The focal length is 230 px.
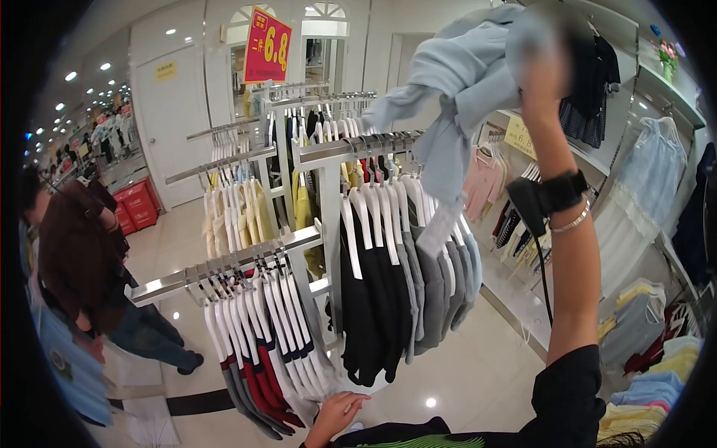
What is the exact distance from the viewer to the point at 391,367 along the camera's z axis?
1.222ft

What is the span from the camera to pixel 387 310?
347 mm

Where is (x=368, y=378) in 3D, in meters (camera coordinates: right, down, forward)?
(-0.007, 0.301, 0.368)

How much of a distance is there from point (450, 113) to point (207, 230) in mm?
726

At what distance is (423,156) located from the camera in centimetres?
32.5

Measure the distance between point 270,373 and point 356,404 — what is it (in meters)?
0.177

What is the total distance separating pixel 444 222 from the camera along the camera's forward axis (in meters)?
0.358

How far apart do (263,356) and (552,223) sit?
20.18 inches

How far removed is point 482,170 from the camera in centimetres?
155.5

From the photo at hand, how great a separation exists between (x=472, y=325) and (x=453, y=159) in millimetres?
1630

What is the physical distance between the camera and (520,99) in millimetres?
192

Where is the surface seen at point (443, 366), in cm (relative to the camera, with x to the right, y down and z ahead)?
(52.7, 108.4, 141.0)

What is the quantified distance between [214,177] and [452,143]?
29.81 inches

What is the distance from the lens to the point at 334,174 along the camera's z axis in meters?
0.338

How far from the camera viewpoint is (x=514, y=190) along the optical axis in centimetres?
22.1

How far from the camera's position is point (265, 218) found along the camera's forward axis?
0.819m

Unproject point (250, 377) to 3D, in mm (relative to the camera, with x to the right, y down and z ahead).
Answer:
(-229, 298, 318)
